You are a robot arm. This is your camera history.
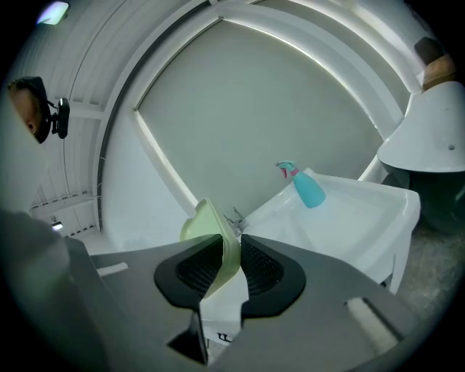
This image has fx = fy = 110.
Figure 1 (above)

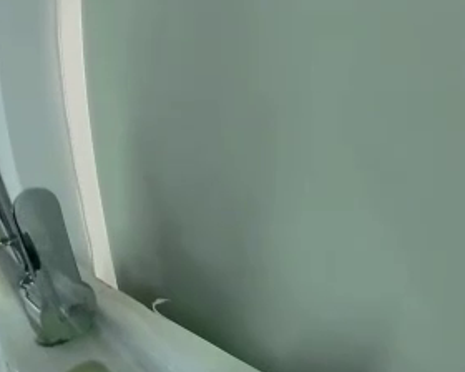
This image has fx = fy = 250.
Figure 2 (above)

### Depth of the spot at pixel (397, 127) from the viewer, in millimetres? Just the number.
175

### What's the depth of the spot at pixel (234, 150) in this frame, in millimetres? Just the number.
264

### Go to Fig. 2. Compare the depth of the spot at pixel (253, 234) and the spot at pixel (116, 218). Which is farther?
spot at pixel (116, 218)

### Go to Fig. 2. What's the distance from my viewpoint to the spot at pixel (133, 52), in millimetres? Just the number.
333

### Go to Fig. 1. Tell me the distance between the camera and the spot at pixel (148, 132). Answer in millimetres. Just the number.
912

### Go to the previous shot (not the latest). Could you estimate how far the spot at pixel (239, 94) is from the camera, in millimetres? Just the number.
653

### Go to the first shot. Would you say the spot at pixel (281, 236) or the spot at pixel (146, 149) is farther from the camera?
spot at pixel (146, 149)

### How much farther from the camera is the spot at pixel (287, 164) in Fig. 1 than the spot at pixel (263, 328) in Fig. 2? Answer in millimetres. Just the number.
120

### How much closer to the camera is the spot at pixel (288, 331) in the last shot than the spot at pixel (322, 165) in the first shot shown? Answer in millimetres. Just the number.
340

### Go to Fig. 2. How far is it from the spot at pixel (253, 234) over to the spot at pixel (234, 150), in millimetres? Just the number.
89

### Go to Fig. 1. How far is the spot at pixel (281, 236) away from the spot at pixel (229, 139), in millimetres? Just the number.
640

